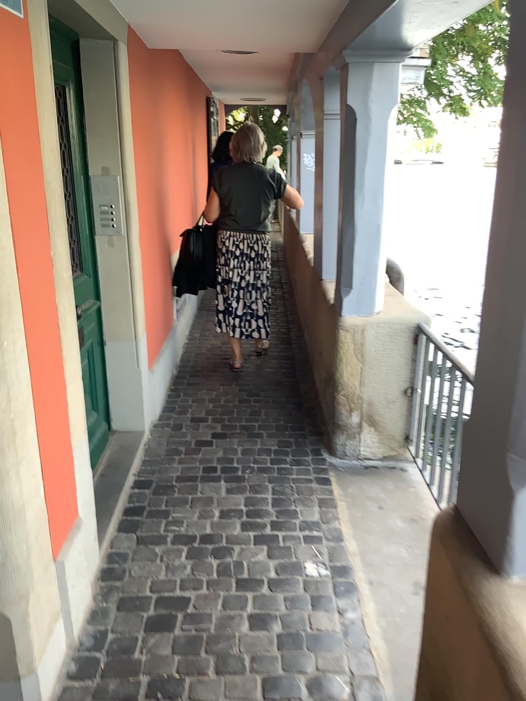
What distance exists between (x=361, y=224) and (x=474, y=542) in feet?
5.74

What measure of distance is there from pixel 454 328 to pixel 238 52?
210 cm

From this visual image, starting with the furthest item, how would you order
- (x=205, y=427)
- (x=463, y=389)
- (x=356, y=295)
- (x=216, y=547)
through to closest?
(x=205, y=427)
(x=356, y=295)
(x=216, y=547)
(x=463, y=389)

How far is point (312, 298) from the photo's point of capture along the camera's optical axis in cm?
413

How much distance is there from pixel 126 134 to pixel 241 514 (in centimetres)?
186

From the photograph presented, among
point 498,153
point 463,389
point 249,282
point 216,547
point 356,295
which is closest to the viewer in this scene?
point 498,153

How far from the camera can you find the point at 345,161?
2.61 m

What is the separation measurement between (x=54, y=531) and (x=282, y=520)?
3.47 ft

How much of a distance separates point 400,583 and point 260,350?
2.45 metres

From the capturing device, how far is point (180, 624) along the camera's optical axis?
1.91 m

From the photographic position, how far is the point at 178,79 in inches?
148

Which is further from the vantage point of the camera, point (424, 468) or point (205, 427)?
point (205, 427)

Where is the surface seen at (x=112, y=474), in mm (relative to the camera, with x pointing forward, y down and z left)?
(2754, 619, 706)

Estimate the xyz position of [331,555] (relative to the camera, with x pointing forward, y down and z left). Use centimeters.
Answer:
(228, 83, -27)

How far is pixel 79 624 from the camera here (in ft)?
6.22

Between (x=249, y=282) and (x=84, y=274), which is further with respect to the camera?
(x=249, y=282)

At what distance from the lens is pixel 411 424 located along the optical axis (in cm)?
281

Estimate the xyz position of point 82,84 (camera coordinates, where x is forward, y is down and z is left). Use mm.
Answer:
(2521, -1115, 777)

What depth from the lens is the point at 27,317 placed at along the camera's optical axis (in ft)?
4.81

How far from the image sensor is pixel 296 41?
3031 mm

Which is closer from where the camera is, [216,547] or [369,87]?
[216,547]

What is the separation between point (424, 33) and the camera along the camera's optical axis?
80.0 inches

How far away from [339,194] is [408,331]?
2.38 feet
